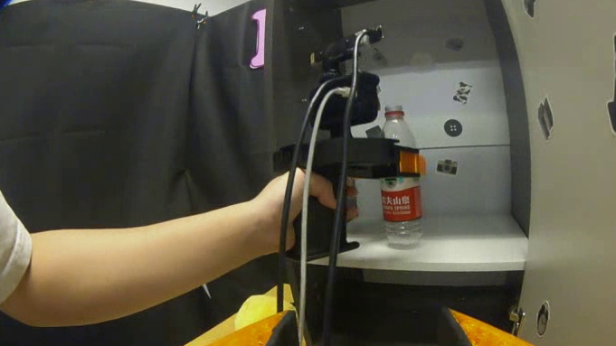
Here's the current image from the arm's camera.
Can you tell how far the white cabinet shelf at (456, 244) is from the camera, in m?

About 0.379 metres.

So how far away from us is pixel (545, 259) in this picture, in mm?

The camera is 200 millimetres from pixel (545, 259).

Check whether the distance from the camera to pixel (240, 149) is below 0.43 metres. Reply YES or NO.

NO.

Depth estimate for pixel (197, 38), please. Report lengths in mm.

It's 1049 millimetres away.

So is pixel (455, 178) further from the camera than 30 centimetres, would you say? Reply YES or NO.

YES.

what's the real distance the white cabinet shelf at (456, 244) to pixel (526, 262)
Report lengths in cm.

My estimate is 12.6 centimetres.

